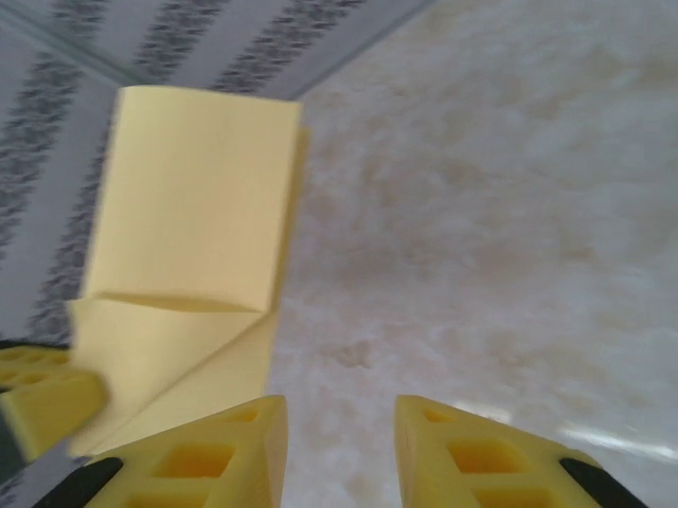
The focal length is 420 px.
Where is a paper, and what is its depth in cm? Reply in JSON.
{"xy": [175, 311], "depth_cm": 17.7}
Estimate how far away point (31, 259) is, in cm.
67.9
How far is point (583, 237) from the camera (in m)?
0.277
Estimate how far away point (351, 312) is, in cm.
43.0
